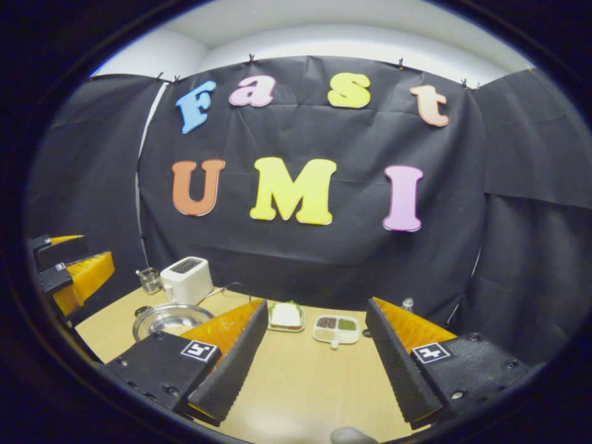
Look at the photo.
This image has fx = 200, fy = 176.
### closest to cam between the pot located at (168,319) and the spot at (229,91)?
the pot located at (168,319)

### Distance, the pot located at (168,319) to the spot at (229,91)? Round it.
approximately 1.15 m

### How far from the camera would you say the spot at (427,113) is? Round it.
approximately 0.63 m

### In terms of distance to the camera, which is greater: the spot at (248,155) or the spot at (315,349)?
the spot at (248,155)

### Find the real distance, not the image one, between the spot at (427,113) and the spot at (175,154). Round it.
approximately 1.26 m

### the depth at the spot at (175,154)? Round it.
approximately 0.84 m

